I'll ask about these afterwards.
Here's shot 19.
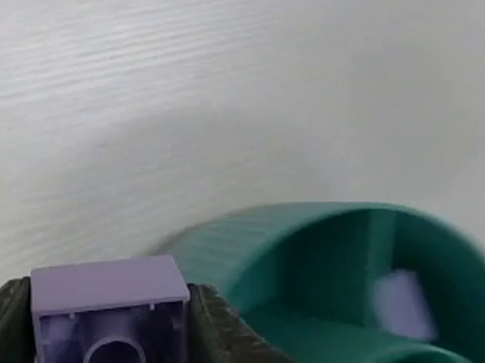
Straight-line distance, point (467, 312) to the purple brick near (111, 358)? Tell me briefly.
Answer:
Around 17.8 cm.
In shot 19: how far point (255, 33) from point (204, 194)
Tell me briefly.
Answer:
Estimated: 7.8 cm.
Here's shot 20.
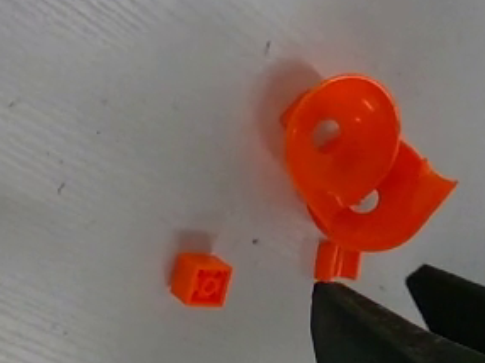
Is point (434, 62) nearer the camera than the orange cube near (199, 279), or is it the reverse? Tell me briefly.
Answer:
That's the orange cube near (199, 279).
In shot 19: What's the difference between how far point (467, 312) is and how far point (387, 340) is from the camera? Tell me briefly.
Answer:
Something like 5.0 cm.
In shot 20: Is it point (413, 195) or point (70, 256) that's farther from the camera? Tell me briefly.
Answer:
The farther one is point (413, 195).
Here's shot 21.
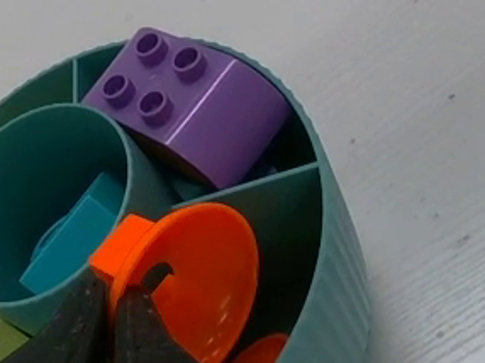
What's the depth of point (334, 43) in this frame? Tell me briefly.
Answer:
Approximately 31.9 cm.
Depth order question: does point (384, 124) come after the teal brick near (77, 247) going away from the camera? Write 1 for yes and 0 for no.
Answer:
1
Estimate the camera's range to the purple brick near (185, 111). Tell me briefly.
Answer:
It's 18.1 cm away.
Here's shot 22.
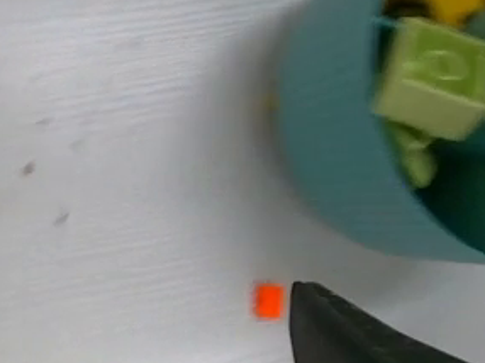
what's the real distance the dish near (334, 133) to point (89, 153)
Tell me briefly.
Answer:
Roughly 10.9 cm in a straight line.
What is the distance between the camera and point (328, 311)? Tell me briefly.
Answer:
12.5 cm.
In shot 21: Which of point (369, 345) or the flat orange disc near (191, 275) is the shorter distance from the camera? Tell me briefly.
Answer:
The closer one is the flat orange disc near (191, 275).
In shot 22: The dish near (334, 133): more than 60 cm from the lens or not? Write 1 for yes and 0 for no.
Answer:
0
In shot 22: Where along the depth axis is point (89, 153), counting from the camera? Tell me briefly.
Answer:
Around 30.0 cm.
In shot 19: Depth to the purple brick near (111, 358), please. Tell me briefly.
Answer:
It's 13.8 cm away.
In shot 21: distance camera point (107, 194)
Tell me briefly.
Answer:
Maybe 17.9 cm.
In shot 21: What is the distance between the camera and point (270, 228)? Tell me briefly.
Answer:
18.8 cm or so.
